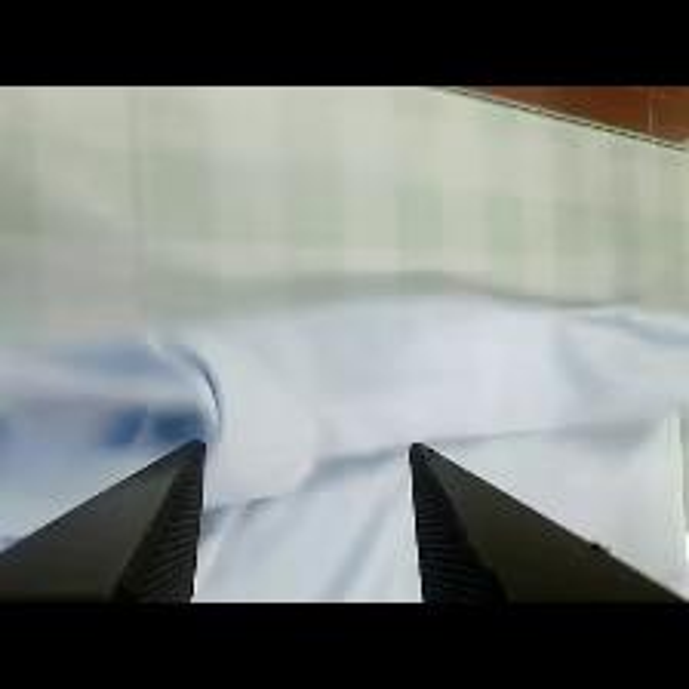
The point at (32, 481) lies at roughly 27.6 cm from the camera.
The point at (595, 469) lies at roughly 51.7 cm from the camera.
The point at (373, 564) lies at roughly 38.9 cm from the camera.
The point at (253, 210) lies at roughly 34.6 cm from the camera.
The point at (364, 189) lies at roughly 39.1 cm from the camera.
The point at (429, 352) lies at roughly 41.5 cm from the camera.
